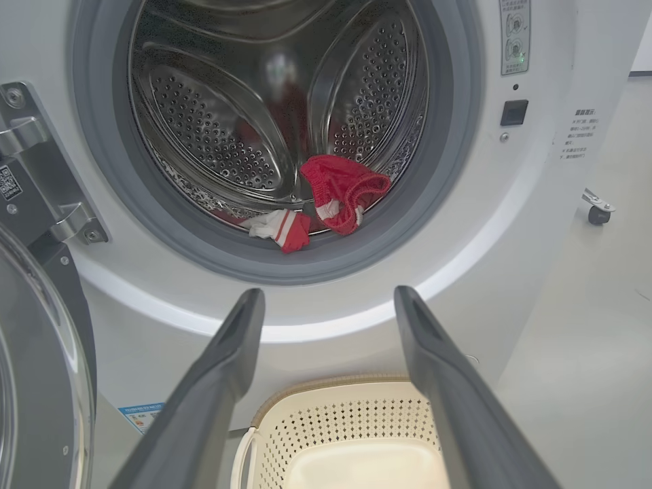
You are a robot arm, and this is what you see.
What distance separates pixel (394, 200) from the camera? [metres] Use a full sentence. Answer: Pixel (394, 200) is at a depth of 0.341 m.
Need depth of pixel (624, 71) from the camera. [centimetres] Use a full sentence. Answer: The estimated depth of pixel (624, 71) from the camera is 24.7 cm.
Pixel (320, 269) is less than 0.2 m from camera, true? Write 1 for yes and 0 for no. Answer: 0
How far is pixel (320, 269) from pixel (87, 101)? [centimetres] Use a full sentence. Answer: The vector from pixel (320, 269) to pixel (87, 101) has a length of 23.6 cm.
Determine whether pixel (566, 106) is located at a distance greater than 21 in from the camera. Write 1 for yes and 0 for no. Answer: 0
